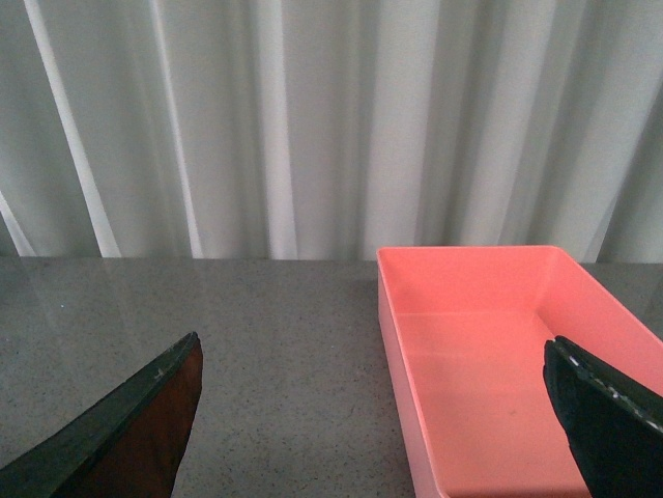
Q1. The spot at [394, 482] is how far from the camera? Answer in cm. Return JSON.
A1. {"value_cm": 37.4}

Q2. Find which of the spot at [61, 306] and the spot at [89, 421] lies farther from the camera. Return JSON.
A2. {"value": "spot at [61, 306]"}

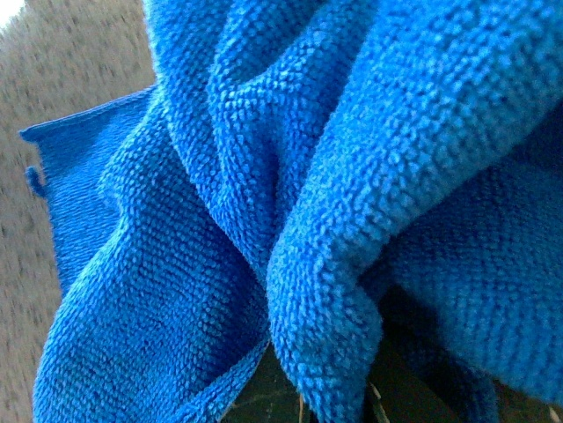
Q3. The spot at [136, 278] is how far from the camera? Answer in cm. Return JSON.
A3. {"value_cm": 8.8}

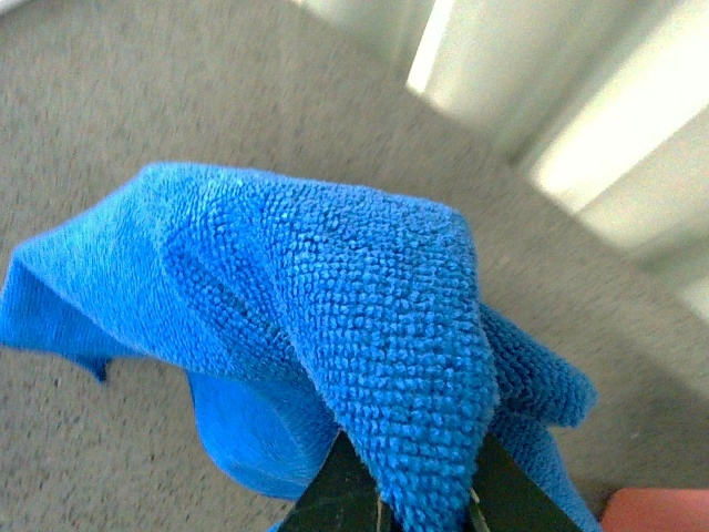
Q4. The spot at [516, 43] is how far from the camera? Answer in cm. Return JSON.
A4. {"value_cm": 31.7}

